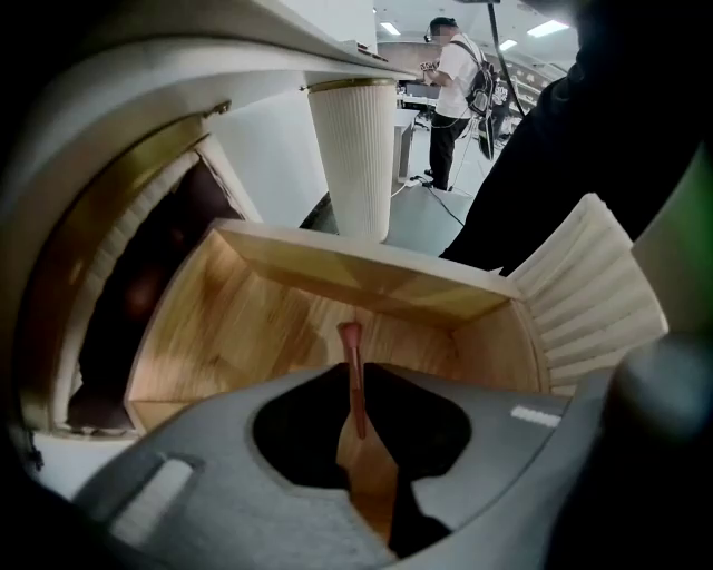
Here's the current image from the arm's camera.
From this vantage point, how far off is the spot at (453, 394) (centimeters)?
5.4

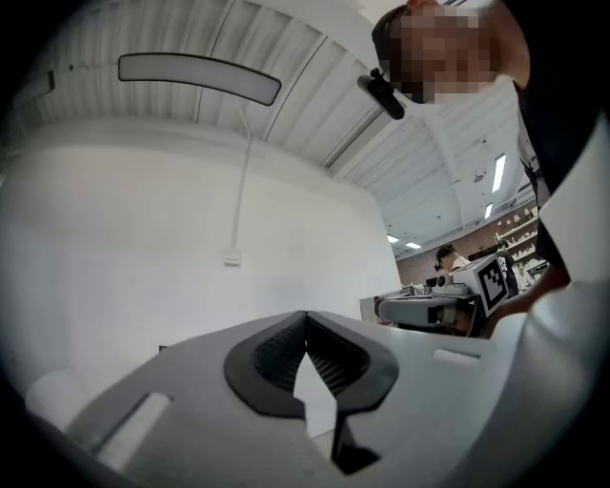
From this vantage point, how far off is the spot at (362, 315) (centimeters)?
108.5

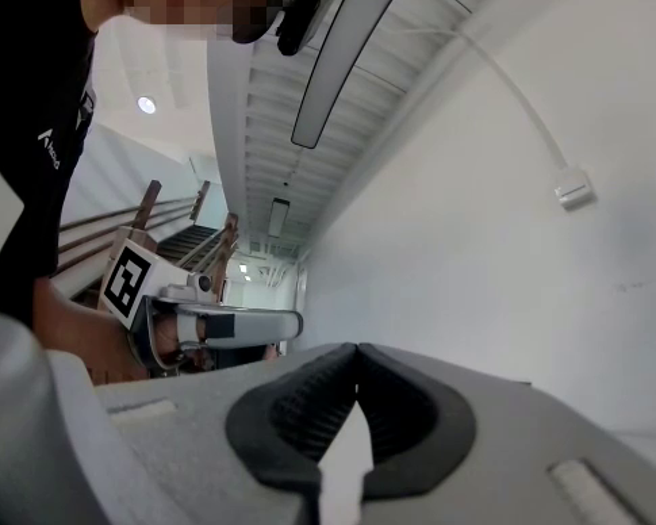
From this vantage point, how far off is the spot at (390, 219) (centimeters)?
119.8

